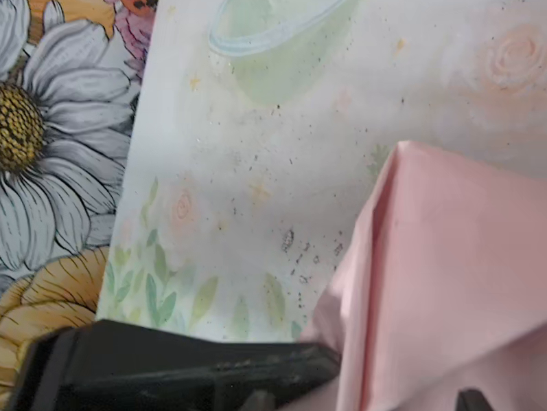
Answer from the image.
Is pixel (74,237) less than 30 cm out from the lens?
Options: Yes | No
No

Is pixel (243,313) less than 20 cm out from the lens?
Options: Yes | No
No

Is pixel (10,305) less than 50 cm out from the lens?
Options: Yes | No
No

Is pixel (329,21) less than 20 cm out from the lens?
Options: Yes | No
No

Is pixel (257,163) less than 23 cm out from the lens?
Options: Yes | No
No

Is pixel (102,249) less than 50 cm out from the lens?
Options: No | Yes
No

